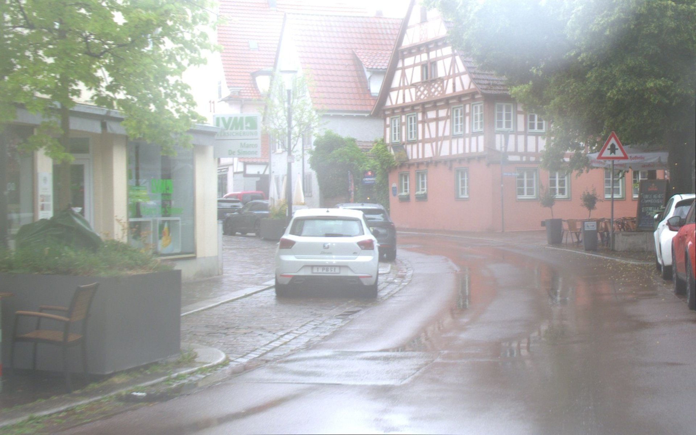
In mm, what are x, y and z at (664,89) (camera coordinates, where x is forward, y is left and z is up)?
(24733, -6346, 2438)

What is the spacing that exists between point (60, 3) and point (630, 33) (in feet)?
53.9

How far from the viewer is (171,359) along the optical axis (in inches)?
464

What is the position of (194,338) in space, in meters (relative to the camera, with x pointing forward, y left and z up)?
(14.09, 1.71, -1.41)

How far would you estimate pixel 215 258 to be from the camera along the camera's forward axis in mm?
24105

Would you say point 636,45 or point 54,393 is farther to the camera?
point 636,45

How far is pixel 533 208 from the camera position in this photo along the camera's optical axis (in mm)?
49151

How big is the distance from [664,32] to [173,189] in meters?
10.6

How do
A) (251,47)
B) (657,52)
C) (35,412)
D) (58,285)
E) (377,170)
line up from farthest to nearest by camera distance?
(251,47), (377,170), (657,52), (58,285), (35,412)

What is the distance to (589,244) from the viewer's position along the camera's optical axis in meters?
35.0

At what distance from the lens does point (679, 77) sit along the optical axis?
26.9 metres

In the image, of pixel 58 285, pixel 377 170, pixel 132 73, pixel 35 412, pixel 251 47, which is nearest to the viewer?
pixel 35 412

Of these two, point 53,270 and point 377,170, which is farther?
point 377,170

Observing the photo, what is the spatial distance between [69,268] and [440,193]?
140 ft

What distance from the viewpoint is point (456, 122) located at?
5153cm

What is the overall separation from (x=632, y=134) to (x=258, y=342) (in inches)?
842

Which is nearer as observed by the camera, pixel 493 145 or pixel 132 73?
pixel 132 73

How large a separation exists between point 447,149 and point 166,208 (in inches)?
1220

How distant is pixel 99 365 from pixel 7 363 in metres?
0.91

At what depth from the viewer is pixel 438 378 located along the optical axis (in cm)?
1070

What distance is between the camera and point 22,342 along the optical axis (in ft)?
34.6

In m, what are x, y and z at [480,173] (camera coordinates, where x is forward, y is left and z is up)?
(50.03, -5.45, 1.57)

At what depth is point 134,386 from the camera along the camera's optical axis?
1052cm
